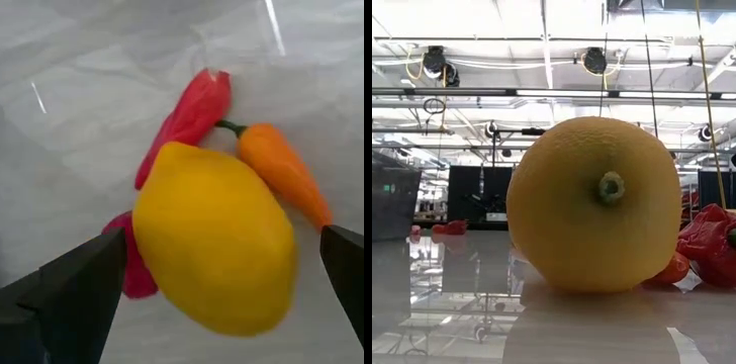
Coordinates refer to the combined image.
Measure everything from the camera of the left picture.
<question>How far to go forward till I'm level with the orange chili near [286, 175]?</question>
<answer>0.4 in</answer>
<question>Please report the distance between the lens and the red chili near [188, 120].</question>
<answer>4.5 in</answer>
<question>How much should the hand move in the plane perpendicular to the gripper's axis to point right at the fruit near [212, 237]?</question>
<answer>Left: 0.2 in / up: 0.5 in</answer>
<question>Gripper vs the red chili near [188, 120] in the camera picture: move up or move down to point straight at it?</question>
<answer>Up</answer>
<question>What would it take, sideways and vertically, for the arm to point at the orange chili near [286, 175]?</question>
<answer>Right: 0.9 in / up: 0.8 in</answer>
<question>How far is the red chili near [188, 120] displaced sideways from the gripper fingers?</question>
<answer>Left: 0.5 in</answer>
